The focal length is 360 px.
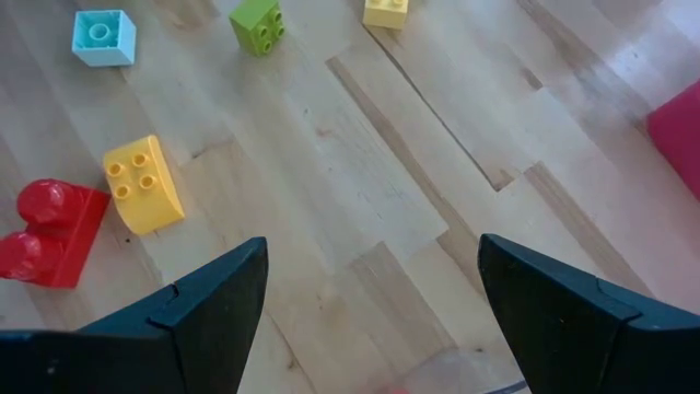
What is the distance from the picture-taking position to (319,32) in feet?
0.919

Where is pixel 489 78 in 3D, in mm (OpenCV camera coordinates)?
(108, -91, 277)

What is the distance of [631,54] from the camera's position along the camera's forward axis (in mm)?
287

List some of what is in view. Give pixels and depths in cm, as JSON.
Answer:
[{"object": "red brick", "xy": [49, 232], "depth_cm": 21.1}, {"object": "yellow brick", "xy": [142, 184], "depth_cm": 22.5}]

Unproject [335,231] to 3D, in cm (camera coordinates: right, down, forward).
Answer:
(-1.0, 2.4, 24.4)

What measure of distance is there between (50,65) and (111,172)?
116 mm

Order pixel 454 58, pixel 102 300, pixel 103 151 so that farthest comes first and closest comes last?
pixel 454 58 → pixel 103 151 → pixel 102 300

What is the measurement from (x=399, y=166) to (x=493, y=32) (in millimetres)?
140

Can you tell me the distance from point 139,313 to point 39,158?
262mm

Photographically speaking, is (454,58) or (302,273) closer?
(302,273)

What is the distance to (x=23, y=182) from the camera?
0.243 meters

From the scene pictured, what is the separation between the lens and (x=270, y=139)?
0.845 feet

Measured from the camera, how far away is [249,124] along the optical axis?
0.853 ft

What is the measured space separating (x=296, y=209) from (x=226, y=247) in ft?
0.173

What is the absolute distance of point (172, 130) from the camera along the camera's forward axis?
256 millimetres

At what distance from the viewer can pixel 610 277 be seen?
0.801 feet

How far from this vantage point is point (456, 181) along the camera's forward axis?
0.840ft

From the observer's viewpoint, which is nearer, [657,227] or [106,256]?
[106,256]
